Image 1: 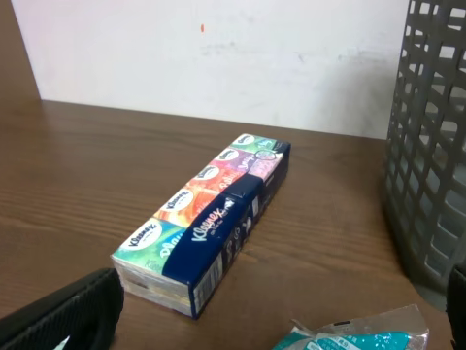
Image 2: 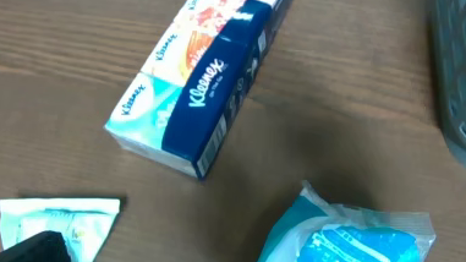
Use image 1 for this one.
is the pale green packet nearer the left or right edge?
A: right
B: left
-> A: right
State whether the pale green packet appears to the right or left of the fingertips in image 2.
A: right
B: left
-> B: left
